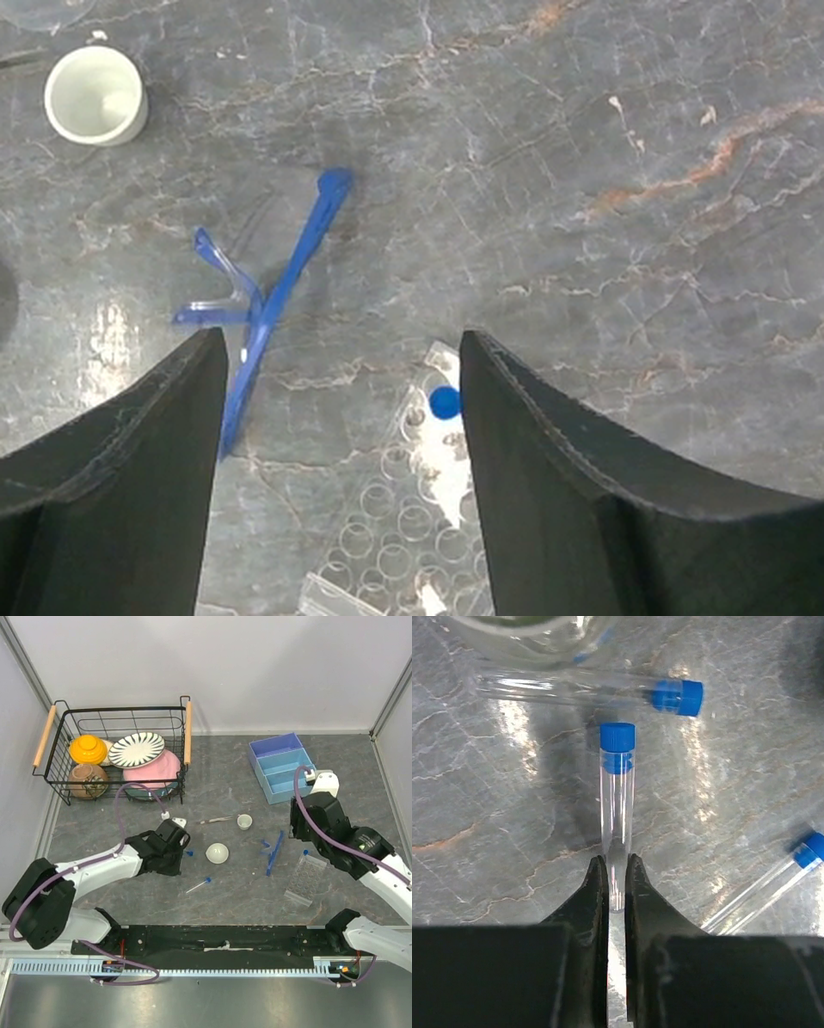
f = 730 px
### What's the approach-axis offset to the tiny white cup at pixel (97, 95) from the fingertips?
20.5 cm

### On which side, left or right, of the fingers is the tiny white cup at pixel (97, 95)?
left

